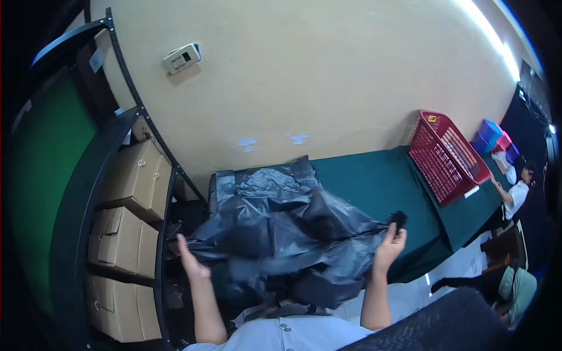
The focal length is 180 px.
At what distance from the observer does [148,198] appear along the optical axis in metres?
0.558

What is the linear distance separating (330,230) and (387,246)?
0.505 ft

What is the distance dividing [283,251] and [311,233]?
0.067 m

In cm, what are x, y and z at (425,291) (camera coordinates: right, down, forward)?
(192.0, 154.1, 147.5)

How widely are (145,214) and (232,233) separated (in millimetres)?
448

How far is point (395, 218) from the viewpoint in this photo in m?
0.364

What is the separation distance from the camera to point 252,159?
927 mm

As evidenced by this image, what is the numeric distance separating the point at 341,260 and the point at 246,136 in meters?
0.677

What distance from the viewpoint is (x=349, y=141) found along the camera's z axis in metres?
0.910

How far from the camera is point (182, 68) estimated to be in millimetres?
451

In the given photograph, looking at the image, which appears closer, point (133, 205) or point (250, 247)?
point (250, 247)

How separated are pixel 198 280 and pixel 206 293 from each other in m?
0.040

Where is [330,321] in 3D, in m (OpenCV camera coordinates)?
(0.102, 0.317, 0.291)

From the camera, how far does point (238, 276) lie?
1.027ft

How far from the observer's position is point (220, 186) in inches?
33.30

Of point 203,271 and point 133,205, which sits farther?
point 133,205

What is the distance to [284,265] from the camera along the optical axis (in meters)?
0.333

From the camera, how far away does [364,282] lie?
1.150 feet

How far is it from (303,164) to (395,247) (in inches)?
26.69

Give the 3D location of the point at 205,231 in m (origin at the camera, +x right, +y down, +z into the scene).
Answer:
(-0.187, 0.126, 0.383)
